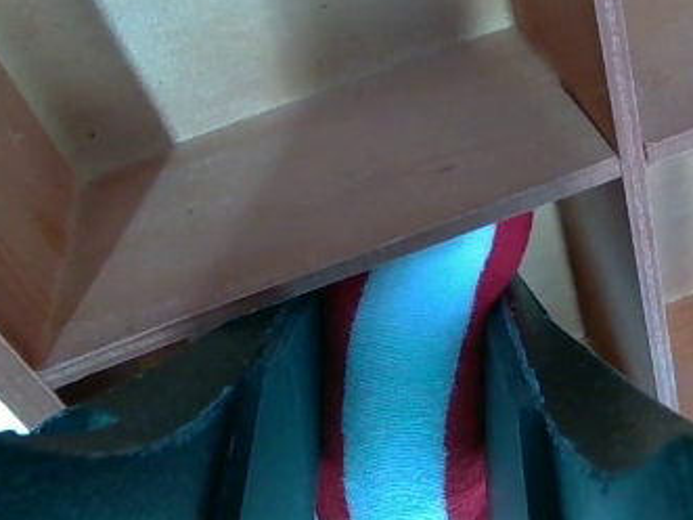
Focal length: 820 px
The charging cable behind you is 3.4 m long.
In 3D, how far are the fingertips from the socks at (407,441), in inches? 1.5
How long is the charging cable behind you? The charging cable is 3.4 m long.
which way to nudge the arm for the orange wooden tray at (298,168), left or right left
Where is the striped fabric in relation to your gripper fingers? Between the two fingers
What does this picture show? It shows a gripper with a red and light blue striped piece of fabric between its fingers, at a wooden unit with compartments.
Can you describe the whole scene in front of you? I see a wooden unit divided into open compartments by thin panels. My two dark gripper fingers are at the bottom of the view, with a striped piece of fabric, possibly a sock, between them. The fabric reaches up to the edge of one of the panels.
